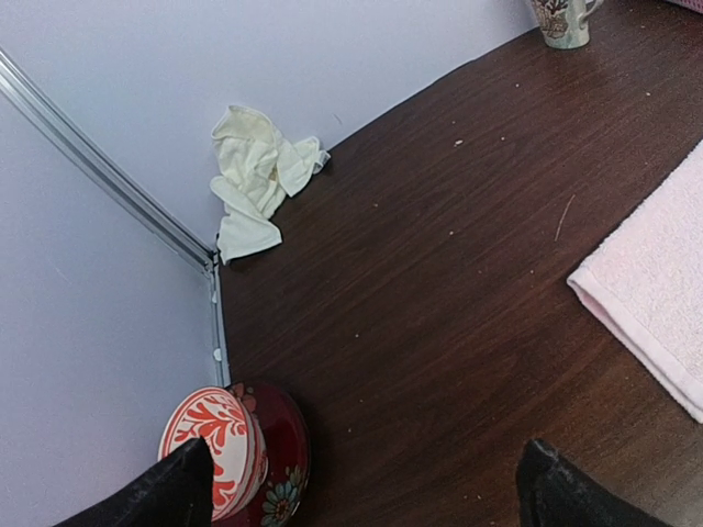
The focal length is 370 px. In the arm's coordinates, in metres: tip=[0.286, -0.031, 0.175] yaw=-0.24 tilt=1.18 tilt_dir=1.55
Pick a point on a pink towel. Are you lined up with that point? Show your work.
Pink towel: pixel (640, 282)
Going straight down, the gripper lands at: (480, 498)
Error right in the image ≈ 0.150 m
Error up in the image ≈ 0.120 m
Image right, in the arm's axes = (cos(yaw), sin(yaw)) = (cos(-0.24), sin(-0.24)) = (0.971, -0.238)
Image up, in the arm's axes = (-sin(yaw), cos(yaw)) = (0.238, 0.971)
Move = error right * image right + error up * image up = 0.150 * (0.971, -0.238) + 0.120 * (0.238, 0.971) = (0.174, 0.081) m
New position = tip + move = (0.286, -0.031) + (0.174, 0.081) = (0.460, 0.050) m
Distance to move = sqrt(0.174^2 + 0.081^2) = 0.192 m
Lined up (within 0.02 m)? 0.192 >= 0.02, so no
